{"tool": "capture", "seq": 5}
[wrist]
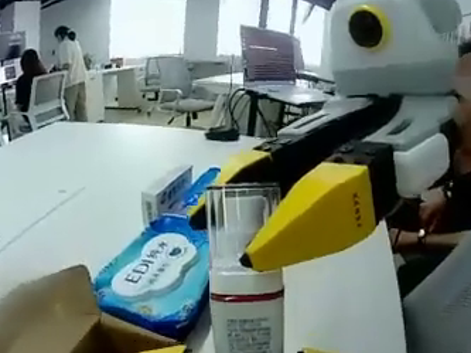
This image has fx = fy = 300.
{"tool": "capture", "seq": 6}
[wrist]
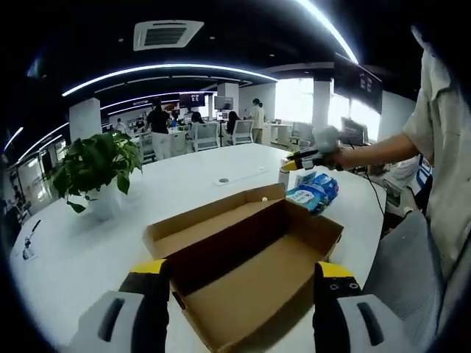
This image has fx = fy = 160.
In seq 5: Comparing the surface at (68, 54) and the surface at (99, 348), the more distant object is the surface at (68, 54).
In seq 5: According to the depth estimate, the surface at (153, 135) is 864 mm from the camera.
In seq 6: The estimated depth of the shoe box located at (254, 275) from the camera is 262 mm.
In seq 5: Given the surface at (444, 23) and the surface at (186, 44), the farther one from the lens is the surface at (186, 44).
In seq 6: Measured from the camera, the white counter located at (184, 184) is 619 mm away.
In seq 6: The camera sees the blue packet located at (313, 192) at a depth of 472 mm.
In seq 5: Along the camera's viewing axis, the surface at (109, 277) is 283 mm out.
